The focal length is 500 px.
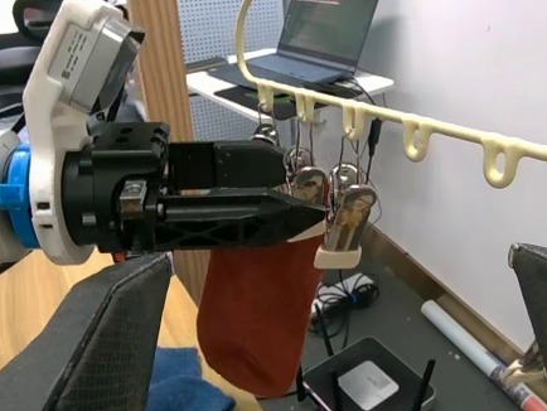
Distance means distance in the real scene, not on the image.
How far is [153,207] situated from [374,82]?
945 millimetres

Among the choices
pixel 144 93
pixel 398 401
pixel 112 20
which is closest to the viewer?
pixel 112 20

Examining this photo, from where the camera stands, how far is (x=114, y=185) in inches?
8.06

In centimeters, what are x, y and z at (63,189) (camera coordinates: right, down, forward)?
(-8.5, -0.6, 20.6)

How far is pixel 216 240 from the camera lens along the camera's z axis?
208 mm

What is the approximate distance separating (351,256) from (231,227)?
0.059 m

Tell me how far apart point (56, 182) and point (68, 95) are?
3.5 cm

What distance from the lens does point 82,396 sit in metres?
0.065

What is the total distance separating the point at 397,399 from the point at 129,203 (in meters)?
0.939

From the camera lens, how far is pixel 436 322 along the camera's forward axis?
1.198 m

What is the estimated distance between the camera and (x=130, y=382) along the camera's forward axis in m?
0.080

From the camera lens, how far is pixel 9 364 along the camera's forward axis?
66mm

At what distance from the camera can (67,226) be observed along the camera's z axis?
0.209 m

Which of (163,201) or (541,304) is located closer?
(541,304)

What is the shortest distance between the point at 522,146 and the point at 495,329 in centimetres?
105.9

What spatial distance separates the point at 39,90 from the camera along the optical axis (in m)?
0.194

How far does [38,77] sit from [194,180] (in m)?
0.083

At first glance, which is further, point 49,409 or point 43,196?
point 43,196

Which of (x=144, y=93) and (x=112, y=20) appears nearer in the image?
(x=112, y=20)

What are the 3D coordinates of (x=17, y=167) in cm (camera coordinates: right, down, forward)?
(-10.9, -1.6, 21.5)

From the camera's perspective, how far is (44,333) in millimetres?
71

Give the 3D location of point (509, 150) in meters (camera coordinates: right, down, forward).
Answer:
(0.088, -0.020, 0.178)

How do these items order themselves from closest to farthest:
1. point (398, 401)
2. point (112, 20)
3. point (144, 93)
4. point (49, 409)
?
point (49, 409), point (112, 20), point (144, 93), point (398, 401)
